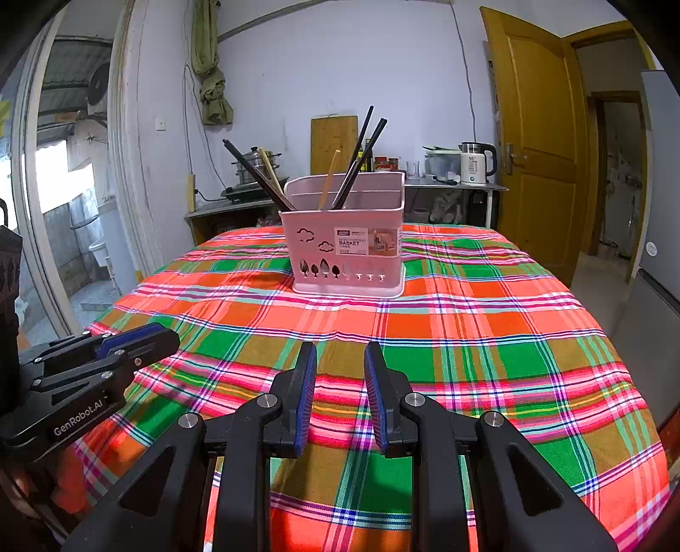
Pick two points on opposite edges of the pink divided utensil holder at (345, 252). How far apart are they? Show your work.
Actual size ~ 13.9 cm
Edges: (285, 236), (401, 235)
Size in pixels = sqrt((401 - 285)**2 + (236 - 235)**2) = 116 px
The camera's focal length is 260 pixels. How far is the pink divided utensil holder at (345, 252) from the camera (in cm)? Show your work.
Distance = focal length * actual size / size in pixels = 260 * 13.9 / 116 = 31.2 cm
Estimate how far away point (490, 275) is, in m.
0.331
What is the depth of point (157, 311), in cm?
31.7
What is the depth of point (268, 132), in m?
1.551
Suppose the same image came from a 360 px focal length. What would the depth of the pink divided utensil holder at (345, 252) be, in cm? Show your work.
Distance = focal length * actual size / size in pixels = 360 * 13.9 / 116 = 43.1 cm
